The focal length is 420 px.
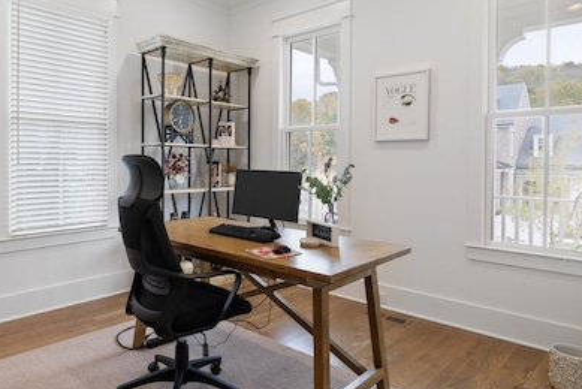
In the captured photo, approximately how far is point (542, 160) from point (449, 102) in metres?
0.71

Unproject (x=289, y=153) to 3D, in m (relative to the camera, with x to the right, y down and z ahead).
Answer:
(-0.04, -0.44, 4.34)

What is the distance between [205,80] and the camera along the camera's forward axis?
430 cm

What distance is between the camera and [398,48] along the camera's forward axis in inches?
136

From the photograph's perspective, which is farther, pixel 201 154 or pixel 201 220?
pixel 201 154

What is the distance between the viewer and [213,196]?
442cm

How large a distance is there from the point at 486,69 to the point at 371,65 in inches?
34.4

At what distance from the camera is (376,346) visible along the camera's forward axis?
2.27 m

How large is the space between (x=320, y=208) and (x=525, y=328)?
5.79 feet

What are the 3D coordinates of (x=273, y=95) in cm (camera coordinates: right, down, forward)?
(-21, -105, 431)

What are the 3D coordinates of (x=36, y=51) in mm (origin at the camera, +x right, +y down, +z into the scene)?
(-1997, -1120, 2961)

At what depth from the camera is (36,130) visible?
9.93ft

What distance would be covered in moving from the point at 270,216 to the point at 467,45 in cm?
195

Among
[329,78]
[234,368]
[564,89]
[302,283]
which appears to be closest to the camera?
[302,283]

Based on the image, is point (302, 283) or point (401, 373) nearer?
point (302, 283)

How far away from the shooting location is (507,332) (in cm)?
312

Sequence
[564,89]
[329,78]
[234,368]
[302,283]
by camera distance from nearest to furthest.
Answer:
[302,283]
[234,368]
[564,89]
[329,78]

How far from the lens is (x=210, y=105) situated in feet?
12.9

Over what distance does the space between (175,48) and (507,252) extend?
302 cm

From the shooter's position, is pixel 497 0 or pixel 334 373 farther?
pixel 497 0

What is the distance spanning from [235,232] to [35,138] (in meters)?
1.91

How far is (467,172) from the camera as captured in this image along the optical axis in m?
3.20

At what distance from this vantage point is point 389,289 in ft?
11.8
